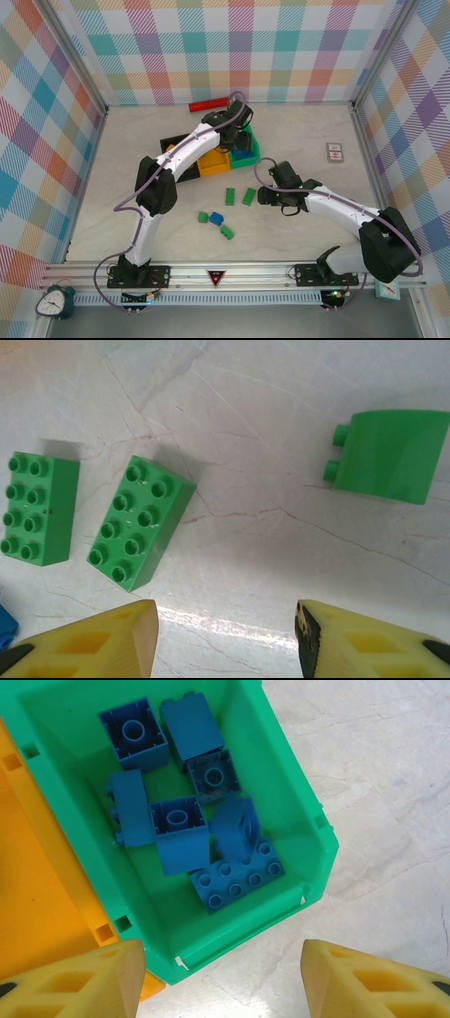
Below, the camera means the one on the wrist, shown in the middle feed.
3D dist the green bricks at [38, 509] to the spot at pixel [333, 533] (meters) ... 0.160
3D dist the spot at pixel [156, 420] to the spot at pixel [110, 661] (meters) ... 0.128
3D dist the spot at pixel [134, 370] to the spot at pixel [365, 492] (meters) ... 0.139
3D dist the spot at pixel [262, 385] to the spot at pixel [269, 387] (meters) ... 0.003
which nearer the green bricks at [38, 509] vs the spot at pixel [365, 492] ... spot at pixel [365, 492]
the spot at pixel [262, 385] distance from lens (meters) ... 0.138
